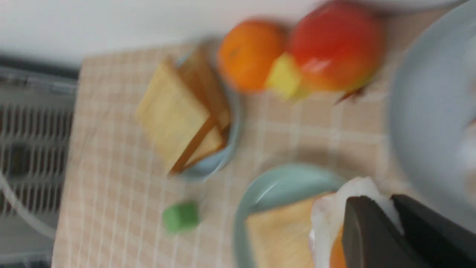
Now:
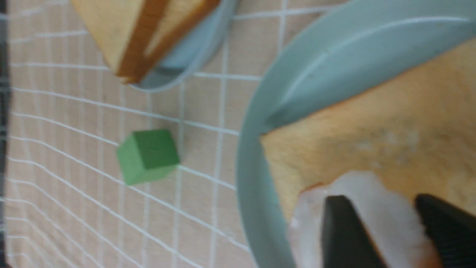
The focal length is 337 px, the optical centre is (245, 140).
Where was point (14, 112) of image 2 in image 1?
[77, 169]
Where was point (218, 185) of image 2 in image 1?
[221, 239]
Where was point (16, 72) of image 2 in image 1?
[84, 141]
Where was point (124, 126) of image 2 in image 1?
[164, 198]
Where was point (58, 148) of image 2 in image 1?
[112, 201]
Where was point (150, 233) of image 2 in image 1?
out of view
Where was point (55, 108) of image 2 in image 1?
[114, 173]
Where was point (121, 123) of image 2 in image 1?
[163, 193]
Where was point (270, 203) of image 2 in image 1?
[248, 254]
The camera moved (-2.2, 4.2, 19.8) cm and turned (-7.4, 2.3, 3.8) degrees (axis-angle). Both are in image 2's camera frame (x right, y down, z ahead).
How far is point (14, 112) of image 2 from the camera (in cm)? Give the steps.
In image 1: (77, 169)
Lens distortion: small
With the camera's turn undone = (77, 169) rotated by (7.4, -2.3, -3.8) degrees = (62, 137)
Shift in x = 62 - 14 = 48 px
Pixels from centre = 62 - 245 = -183 px
Depth = (focal length * move right - pixels from centre * move ahead) / shift = (337 * (-2.2) - (-183) * 19.8) / 48 = (-741.4 - (-3623.4)) / 48 = 2882 / 48 = 60.0 cm
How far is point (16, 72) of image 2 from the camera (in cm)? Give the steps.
In image 1: (84, 141)
Lens distortion: small
With the camera's turn undone = (84, 141) rotated by (7.4, -2.3, -3.8) degrees = (65, 108)
Shift in x = 65 - 16 = 49 px
Pixels from centre = 65 - 245 = -180 px
Depth = (focal length * move right - pixels from centre * move ahead) / shift = (337 * (-2.2) - (-180) * 19.8) / 49 = (-741.4 - (-3564)) / 49 = 2822.6 / 49 = 57.6 cm
